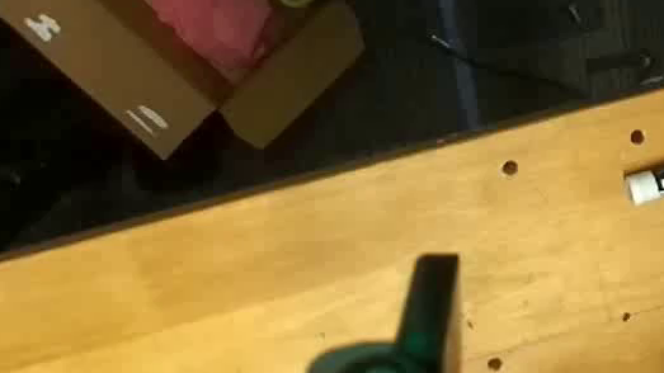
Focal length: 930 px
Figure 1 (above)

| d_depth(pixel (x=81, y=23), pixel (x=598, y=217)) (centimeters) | 69.0 |
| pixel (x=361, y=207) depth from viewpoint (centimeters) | 57.3 |
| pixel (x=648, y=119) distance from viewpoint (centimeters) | 54.2 |
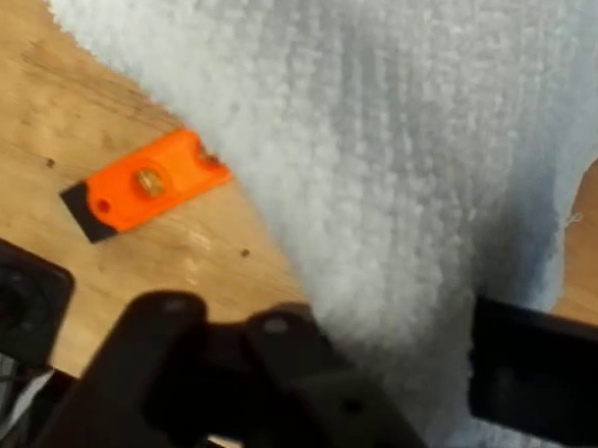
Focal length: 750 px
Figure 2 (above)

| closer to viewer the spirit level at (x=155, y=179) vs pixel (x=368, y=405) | pixel (x=368, y=405) |
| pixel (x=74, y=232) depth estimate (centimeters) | 49.9 |
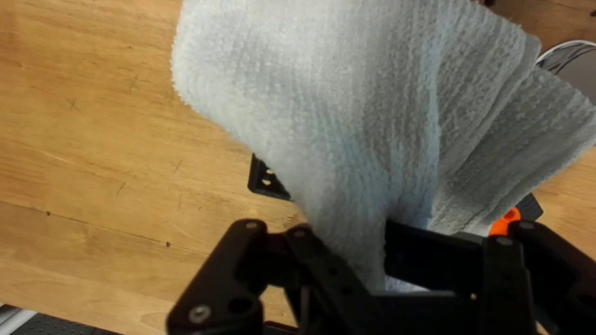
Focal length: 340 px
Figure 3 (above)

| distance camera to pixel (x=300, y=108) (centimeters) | 12.8 |
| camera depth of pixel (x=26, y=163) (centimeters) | 35.2 |
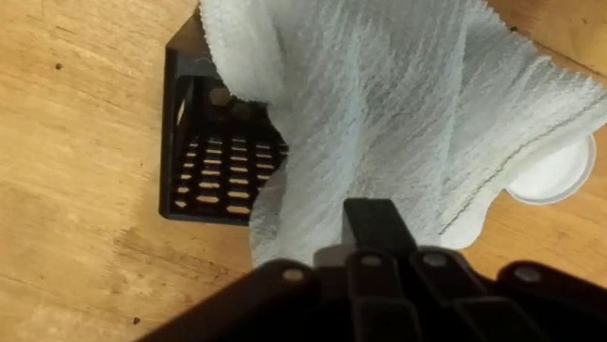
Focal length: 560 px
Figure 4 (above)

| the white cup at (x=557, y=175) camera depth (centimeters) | 30.9 |
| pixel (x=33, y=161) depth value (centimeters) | 37.2 |
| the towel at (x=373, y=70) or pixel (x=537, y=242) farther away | pixel (x=537, y=242) |
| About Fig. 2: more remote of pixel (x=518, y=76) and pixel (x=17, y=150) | pixel (x=17, y=150) |
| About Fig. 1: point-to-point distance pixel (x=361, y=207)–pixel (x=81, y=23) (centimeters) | 78.4 |
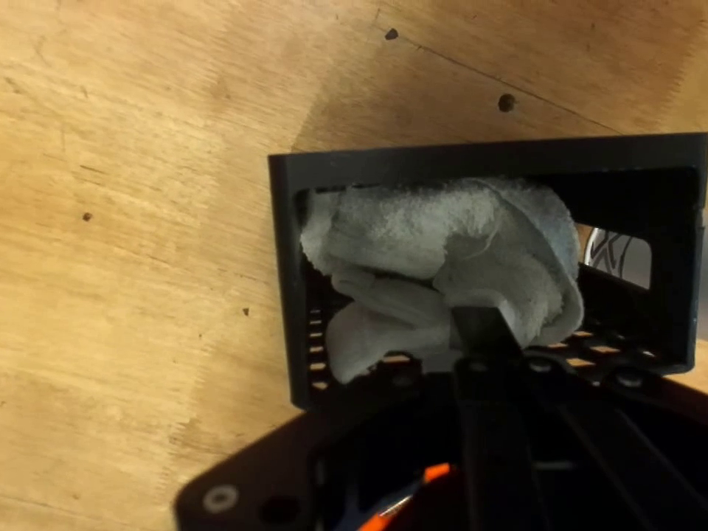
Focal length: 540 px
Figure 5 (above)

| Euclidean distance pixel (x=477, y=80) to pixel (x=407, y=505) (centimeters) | 24.3 |
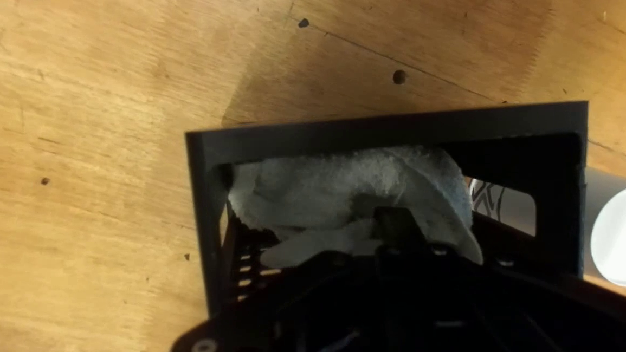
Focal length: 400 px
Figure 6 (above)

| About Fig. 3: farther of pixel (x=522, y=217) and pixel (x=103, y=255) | pixel (x=103, y=255) |
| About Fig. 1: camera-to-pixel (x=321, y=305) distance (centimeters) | 59.2 |
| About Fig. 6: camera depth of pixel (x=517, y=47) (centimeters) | 26.7 |
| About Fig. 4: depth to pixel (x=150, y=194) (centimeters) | 38.9 |
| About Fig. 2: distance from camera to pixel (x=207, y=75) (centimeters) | 13.6 |
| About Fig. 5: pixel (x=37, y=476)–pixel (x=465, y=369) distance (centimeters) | 28.6 |
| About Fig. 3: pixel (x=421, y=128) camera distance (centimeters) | 12.7 |
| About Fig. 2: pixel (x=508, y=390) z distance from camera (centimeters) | 11.5 |
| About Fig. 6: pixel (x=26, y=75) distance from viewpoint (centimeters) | 22.8 |
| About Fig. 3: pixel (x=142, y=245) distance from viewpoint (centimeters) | 37.5 |
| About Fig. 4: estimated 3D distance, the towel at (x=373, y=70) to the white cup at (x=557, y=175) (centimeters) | 15.0 |
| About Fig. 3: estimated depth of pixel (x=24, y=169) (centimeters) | 35.4 |
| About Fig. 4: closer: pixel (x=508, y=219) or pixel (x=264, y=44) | pixel (x=264, y=44) |
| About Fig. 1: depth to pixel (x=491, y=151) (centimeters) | 55.6 |
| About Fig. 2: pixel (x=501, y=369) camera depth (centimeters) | 11.8 |
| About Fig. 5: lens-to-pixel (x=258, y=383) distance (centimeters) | 30.6 |
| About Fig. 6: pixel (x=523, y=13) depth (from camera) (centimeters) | 26.4 |
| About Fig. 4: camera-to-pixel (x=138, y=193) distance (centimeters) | 38.8 |
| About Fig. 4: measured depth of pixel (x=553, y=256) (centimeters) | 44.0 |
